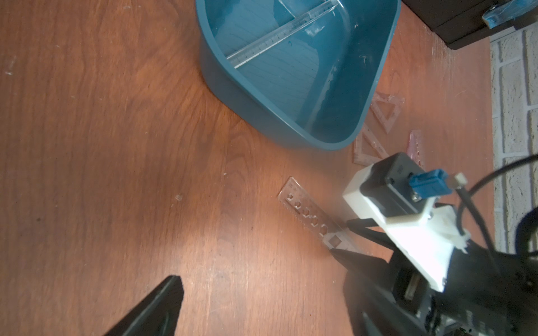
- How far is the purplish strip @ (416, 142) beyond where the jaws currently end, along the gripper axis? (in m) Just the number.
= 0.266
